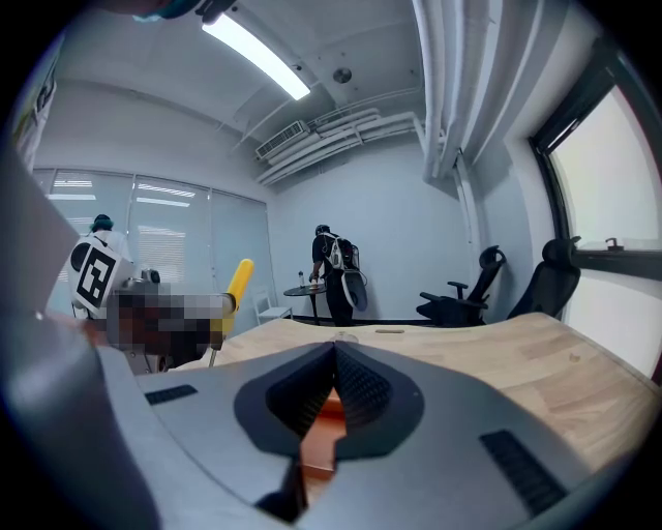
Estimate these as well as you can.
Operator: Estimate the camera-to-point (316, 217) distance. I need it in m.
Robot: 2.49 m
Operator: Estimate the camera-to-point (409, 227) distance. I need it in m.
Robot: 1.90 m
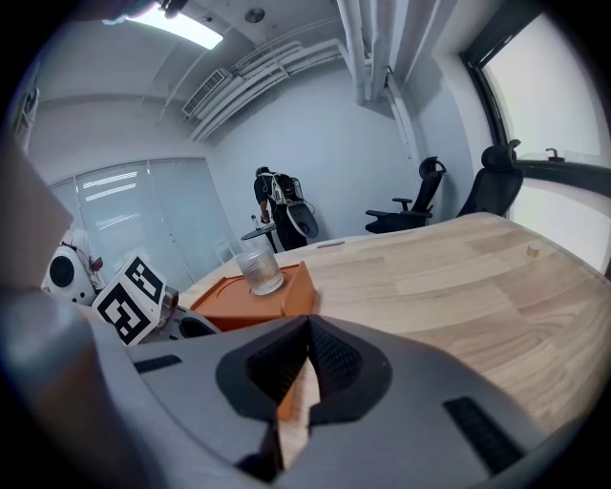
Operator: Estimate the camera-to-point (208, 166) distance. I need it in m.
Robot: 2.17 m
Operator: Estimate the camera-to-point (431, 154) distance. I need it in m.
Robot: 1.04 m
